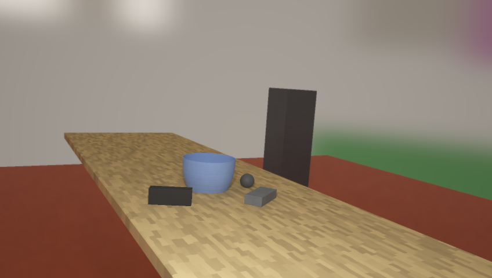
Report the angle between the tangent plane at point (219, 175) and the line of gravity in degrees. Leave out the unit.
7
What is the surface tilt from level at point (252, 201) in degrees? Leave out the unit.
90
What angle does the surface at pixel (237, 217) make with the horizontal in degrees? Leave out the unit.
0
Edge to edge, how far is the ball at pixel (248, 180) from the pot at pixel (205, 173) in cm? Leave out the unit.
3
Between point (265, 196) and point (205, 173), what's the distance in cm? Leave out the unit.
18
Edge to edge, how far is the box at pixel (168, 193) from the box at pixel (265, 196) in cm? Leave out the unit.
13
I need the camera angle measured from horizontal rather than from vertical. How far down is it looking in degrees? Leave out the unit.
8
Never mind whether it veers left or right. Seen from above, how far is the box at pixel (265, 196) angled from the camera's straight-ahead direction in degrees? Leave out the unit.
25
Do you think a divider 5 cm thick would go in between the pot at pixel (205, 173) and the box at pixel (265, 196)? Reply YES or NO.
YES.
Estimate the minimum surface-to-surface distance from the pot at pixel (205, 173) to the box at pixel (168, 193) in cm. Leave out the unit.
8
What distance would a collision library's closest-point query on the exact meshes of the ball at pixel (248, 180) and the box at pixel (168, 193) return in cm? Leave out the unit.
21
